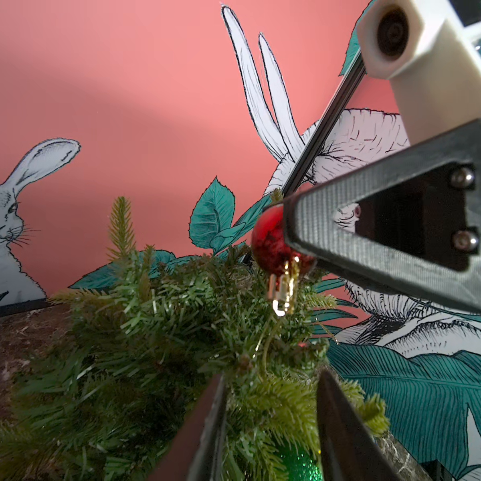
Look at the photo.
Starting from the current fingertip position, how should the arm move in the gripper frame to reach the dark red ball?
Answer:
right: 0.0 inches, then up: 1.5 inches, then forward: 0.9 inches
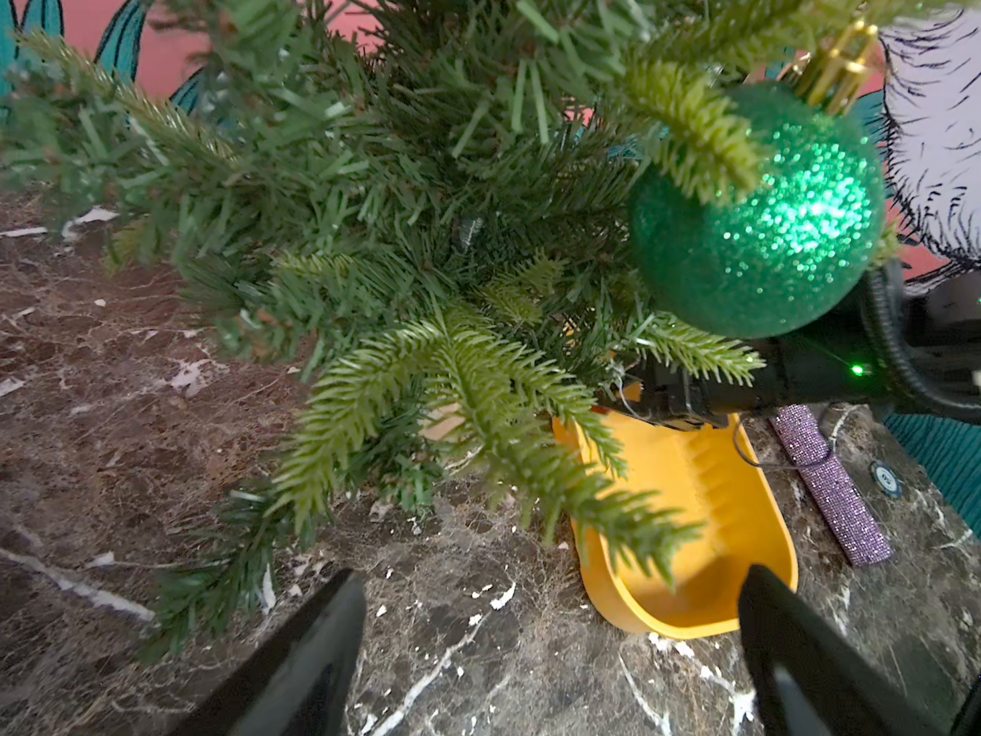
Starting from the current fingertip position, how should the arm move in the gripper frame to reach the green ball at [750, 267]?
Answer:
right: 1.7 inches, then up: 2.3 inches, then forward: 1.1 inches
